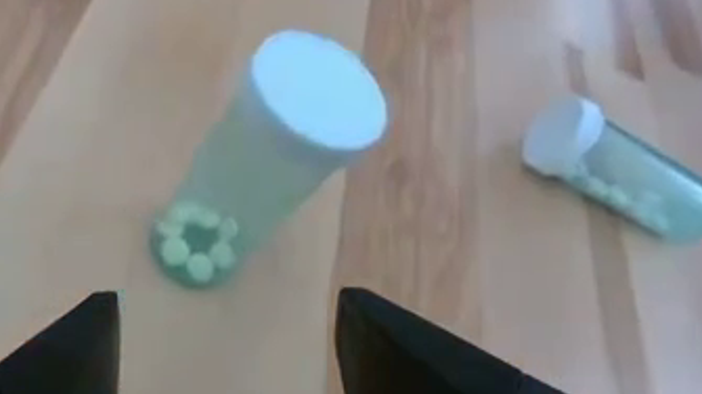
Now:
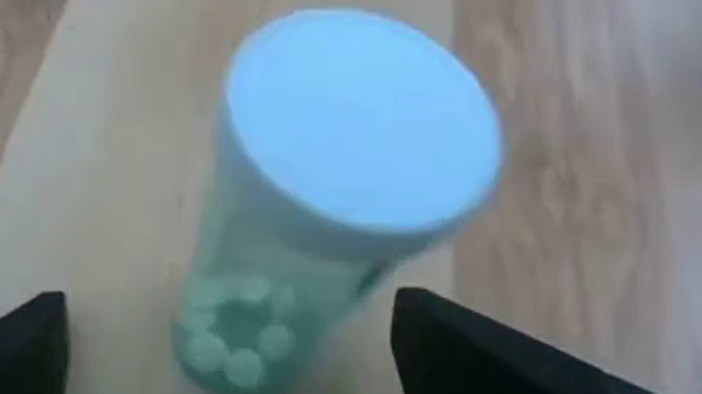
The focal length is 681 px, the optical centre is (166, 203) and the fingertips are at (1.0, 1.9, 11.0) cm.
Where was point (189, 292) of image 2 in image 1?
[168, 210]
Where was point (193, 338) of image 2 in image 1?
[166, 241]
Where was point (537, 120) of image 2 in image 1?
[405, 149]
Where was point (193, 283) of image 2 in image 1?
[172, 205]
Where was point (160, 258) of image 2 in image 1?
[148, 190]
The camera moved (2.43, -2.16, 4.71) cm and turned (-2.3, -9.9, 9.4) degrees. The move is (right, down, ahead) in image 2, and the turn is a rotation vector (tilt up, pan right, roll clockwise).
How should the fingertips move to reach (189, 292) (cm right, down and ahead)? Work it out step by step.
In image 1: (168, 210)
Lens distortion: small
With the camera's turn undone = (168, 210) rotated by (2.3, 9.9, -9.4) degrees = (285, 172)
Parallax in y = 172 - 292 = -120 px
Pixels from centre = 172 - 203 = -31 px
Depth = (focal length · move down - pixels from centre · move ahead) / parallax = (681 · (-2.16) - (-31) · 4.71) / (-120) = (-1470.96 - (-146.01)) / (-120) = -1324.95 / (-120) = 11.0 cm
Right of the camera = (x - centre x) · depth / focal length = (189 - 166) · 11.0 / 681 = 0.4 cm
Down from the camera = (y - centre y) · depth / focal length = (292 - 203) · 11.0 / 681 = 1.4 cm
Offset = (right, down, depth) - fingertips = (0.4, 1.4, 11.0) - (1.0, 1.9, 11.0) = (-0.6, -0.5, 0.0) cm
If I closed now, would that point be between the fingertips? yes
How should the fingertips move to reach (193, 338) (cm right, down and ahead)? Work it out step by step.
In image 1: (166, 241)
Lens distortion: small
With the camera's turn undone = (166, 241) rotated by (2.3, 9.9, -9.4) degrees = (288, 204)
Parallax in y = 204 - 338 = -134 px
Pixels from centre = 204 - 203 = 1 px
Depth = (focal length · move down - pixels from centre · move ahead) / parallax = (681 · (-2.16) - 1 · 4.71) / (-134) = (-1470.96 - 4.71) / (-134) = -1475.67 / (-134) = 11.0 cm
Right of the camera = (x - centre x) · depth / focal length = (193 - 166) · 11.0 / 681 = 0.4 cm
Down from the camera = (y - centre y) · depth / focal length = (338 - 203) · 11.0 / 681 = 2.2 cm
Offset = (right, down, depth) - fingertips = (0.4, 2.2, 11.0) - (1.0, 1.9, 11.0) = (-0.6, 0.3, 0.0) cm
If I closed now, would that point be between the fingertips? yes
